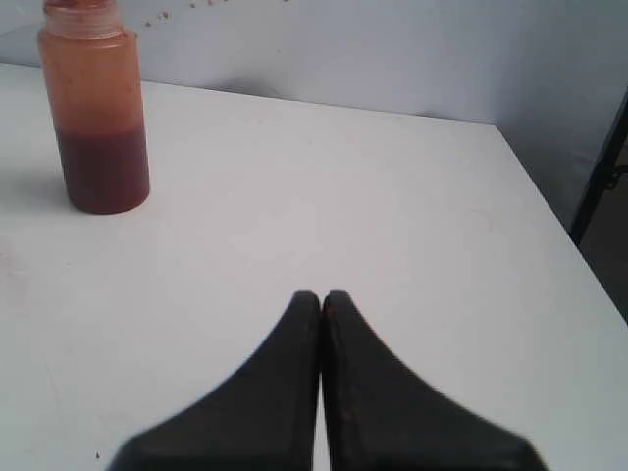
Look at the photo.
From the camera, how far is the point at column 520, row 86?
Options: 344mm | 1311mm | 2560mm | 671mm
-> 671mm
Pick the farther one: the point at column 540, row 257 or the point at column 277, row 141.
Options: the point at column 277, row 141 | the point at column 540, row 257
-> the point at column 277, row 141
depth from camera for the point at column 276, row 134
Options: 609mm | 341mm
-> 609mm
camera to the point at column 73, row 274 distance pls
Options: 366mm | 589mm | 946mm
-> 366mm
Find the depth of the point at column 523, row 309.
Options: 800mm | 391mm
-> 391mm
Is the point at column 93, row 189 out past 200mm from the camera?
Options: No | Yes
-> Yes
